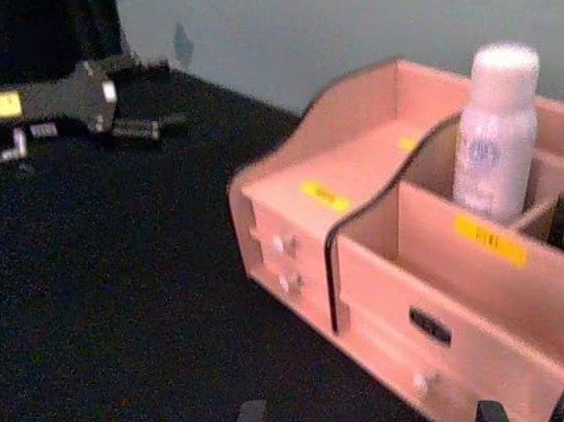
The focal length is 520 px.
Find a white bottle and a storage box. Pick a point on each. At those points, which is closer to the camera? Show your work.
White bottle: at (498, 124), depth ≈ 28.2 cm
Storage box: at (367, 229), depth ≈ 34.1 cm
Compare the depths: 28.2 < 34.1
Closer to the camera: white bottle
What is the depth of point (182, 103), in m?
0.777
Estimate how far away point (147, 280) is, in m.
0.445
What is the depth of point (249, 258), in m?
0.429
